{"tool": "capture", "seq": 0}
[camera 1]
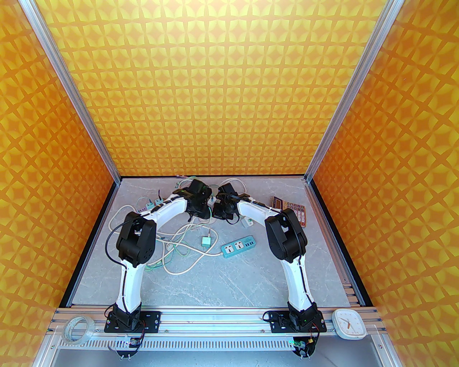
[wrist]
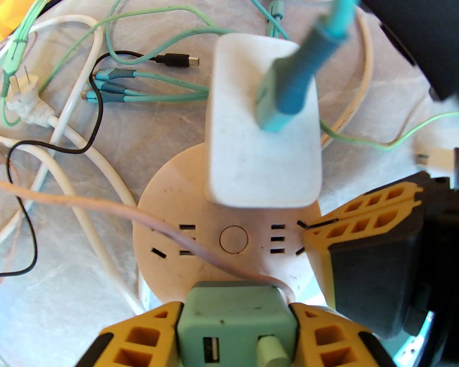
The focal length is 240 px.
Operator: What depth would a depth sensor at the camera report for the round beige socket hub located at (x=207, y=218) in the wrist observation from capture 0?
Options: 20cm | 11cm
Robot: 11cm
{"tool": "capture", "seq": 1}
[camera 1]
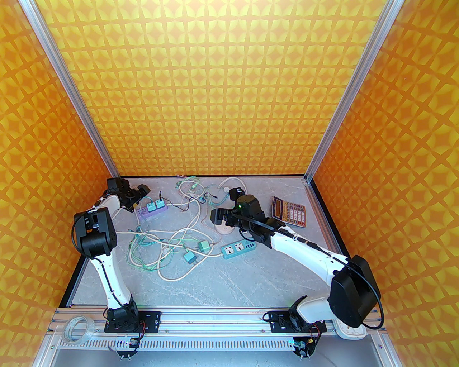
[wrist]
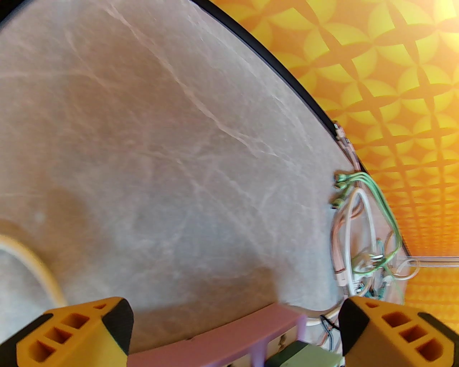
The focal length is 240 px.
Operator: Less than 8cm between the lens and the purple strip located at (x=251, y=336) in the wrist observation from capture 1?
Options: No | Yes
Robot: No
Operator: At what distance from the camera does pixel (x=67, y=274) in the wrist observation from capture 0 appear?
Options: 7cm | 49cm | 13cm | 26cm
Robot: 13cm
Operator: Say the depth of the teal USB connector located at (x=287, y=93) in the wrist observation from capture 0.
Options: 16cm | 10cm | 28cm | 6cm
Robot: 6cm
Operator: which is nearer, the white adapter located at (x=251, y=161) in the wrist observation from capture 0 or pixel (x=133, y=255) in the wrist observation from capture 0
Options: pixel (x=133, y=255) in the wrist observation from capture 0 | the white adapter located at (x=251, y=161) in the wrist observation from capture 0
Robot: the white adapter located at (x=251, y=161) in the wrist observation from capture 0
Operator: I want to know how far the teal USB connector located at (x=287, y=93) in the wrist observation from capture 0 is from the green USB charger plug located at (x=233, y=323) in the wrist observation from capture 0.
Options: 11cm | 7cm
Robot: 7cm
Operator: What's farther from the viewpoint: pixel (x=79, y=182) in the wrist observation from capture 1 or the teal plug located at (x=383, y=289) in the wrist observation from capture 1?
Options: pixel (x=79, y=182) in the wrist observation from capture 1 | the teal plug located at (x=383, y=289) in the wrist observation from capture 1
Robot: the teal plug located at (x=383, y=289) in the wrist observation from capture 1
